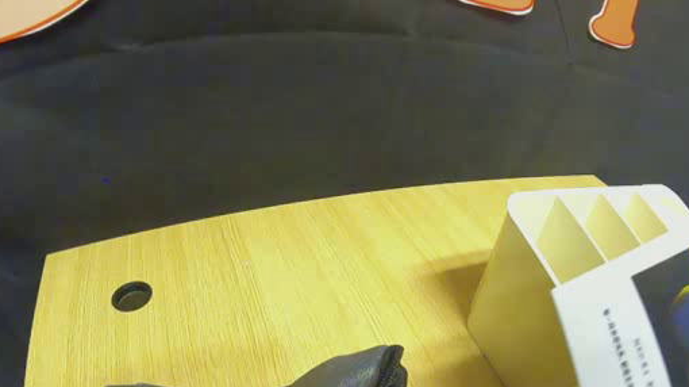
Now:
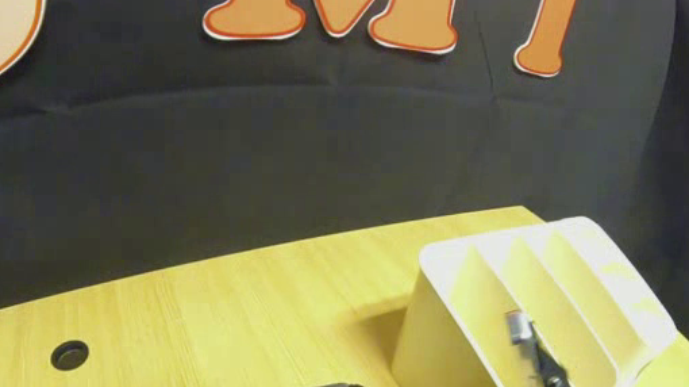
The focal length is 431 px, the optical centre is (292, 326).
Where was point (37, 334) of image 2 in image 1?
[98, 276]
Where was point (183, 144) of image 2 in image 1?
[259, 86]
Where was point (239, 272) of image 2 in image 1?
[312, 221]
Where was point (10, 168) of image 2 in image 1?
[77, 107]
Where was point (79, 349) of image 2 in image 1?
[141, 291]
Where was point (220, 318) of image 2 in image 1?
[292, 265]
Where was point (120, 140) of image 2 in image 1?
[195, 80]
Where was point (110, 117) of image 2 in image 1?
[184, 56]
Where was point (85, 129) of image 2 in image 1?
[158, 68]
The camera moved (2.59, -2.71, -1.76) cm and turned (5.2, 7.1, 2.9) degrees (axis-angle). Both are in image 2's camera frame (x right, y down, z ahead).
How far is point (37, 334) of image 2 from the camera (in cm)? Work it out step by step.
Match in image 1: (98, 276)
Lens distortion: too large to triangulate
Depth by eye ≈ 57.5 cm
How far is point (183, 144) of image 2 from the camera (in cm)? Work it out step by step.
Match in image 1: (259, 86)
Lens distortion: too large to triangulate
Depth by eye ≈ 51.3 cm
